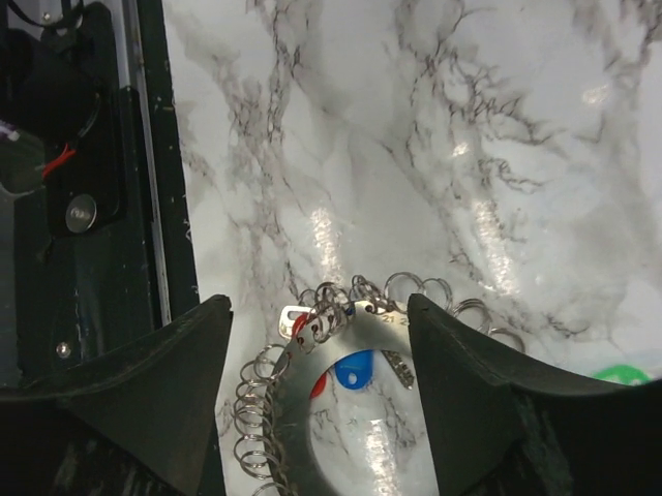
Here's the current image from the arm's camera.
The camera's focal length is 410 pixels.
Is the point at (77, 479) in excess of 2 inches from the lens? -> yep
For the point at (13, 142) and the point at (177, 369), which is farther from the camera? -> the point at (13, 142)
Which is more close to camera, the point at (68, 328) or the point at (263, 312)? -> the point at (263, 312)
does the point at (527, 140) exceed 14 inches in distance from the camera -> nope
What depth would a depth sensor at the camera report for the point at (331, 200)? Roughly is fine. Don't use digits. -> ten inches
I'm wondering how far the point at (13, 142) is from the point at (331, 200). Roughly is fine. Don't use digits. -> twelve inches
